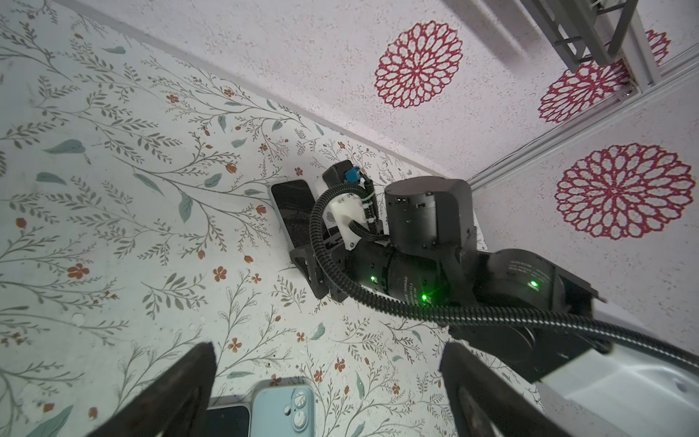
How far forward until the jaws are level with the phone case seen at (282, 405)? Answer: I'd say 10.0 centimetres.
how much do we translate the arm in the plane perpendicular to the gripper's axis to target the phone case seen at (282, 405) Answer: 5.1 centimetres to the left and 22.1 centimetres down to line up with the phone case seen at (282, 405).
